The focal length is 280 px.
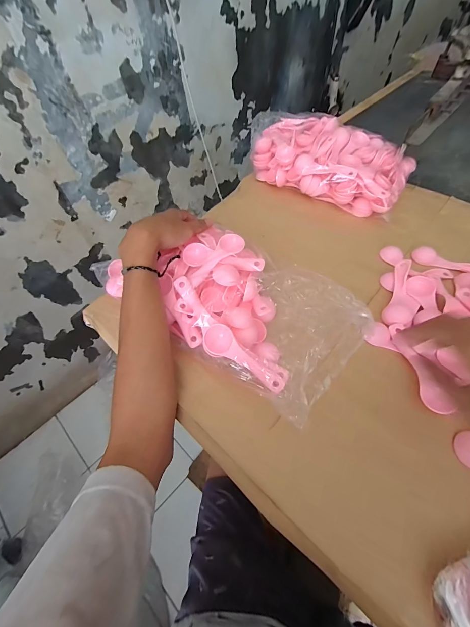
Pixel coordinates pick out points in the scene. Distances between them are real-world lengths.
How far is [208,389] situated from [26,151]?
0.758 metres

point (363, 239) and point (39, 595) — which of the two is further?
point (363, 239)

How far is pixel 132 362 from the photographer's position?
320 millimetres

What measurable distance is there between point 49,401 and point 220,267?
118.7cm

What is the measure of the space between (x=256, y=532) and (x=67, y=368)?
976mm

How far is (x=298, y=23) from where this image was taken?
1049mm

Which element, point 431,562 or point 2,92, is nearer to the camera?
point 431,562

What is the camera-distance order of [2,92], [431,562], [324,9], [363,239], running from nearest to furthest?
1. [431,562]
2. [363,239]
3. [2,92]
4. [324,9]

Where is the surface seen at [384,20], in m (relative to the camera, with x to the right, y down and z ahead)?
(0.761, -1.493, 1.427)

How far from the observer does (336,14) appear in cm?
115.5

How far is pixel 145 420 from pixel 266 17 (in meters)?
1.310

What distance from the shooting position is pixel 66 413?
1.270 m

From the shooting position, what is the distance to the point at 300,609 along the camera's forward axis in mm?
477

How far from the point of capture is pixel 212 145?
106.1 centimetres

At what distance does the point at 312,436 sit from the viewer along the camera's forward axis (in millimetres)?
346

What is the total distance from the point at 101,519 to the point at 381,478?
280 millimetres

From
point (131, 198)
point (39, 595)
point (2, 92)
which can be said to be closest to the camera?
point (39, 595)

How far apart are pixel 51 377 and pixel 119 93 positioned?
3.322ft

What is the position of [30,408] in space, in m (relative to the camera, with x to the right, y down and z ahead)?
(-0.825, 0.383, 1.142)

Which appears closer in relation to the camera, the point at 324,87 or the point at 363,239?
the point at 363,239

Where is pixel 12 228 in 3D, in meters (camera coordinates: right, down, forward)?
(-0.597, -0.228, 0.755)

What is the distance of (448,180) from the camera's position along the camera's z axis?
0.576 metres

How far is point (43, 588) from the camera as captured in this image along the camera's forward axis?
0.693 feet
